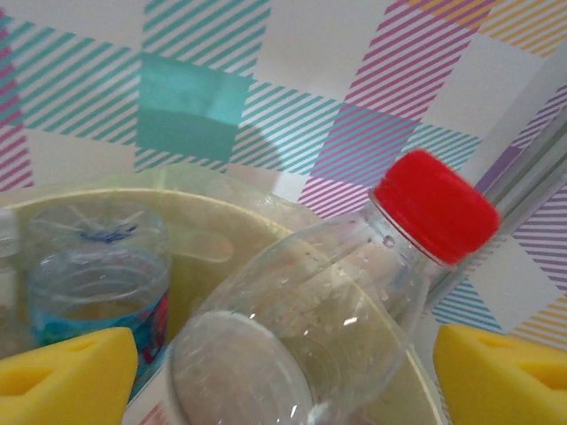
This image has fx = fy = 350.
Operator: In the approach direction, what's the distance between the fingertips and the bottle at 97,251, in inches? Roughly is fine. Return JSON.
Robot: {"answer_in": 3}
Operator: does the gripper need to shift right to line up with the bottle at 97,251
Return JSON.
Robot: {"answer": false}
